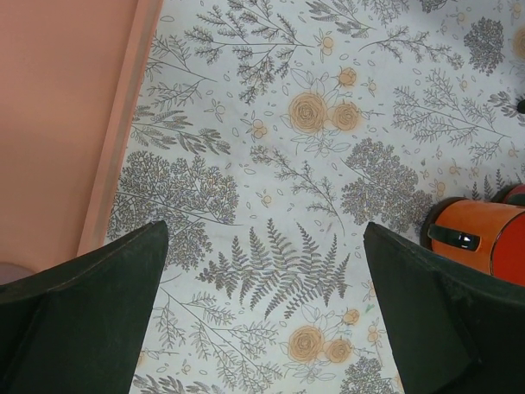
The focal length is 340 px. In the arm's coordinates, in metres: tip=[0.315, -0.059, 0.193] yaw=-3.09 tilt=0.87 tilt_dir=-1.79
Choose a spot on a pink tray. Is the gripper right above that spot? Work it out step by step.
Pink tray: pixel (75, 40)
Going straight down, the gripper lands at: (212, 200)
Gap right in the picture ≈ -0.107 m
Gap up in the picture ≈ 0.128 m
Picture right, in the arm's axes = (cos(yaw), sin(yaw)) = (cos(-3.09), sin(-3.09)) = (-0.999, -0.052)
Picture up, in the arm's axes = (-sin(yaw), cos(yaw)) = (0.052, -0.999)
Move = gap right × picture right + gap up × picture up = -0.107 × (-0.999, -0.052) + 0.128 × (0.052, -0.999) = (0.114, -0.122) m
Goal = tip + move = (0.315, -0.059) + (0.114, -0.122) = (0.429, -0.181) m
Distance to move = √(0.114² + (-0.122)²) = 0.167 m
Lined up (within 0.02 m)? 0.167 ≥ 0.02, so no
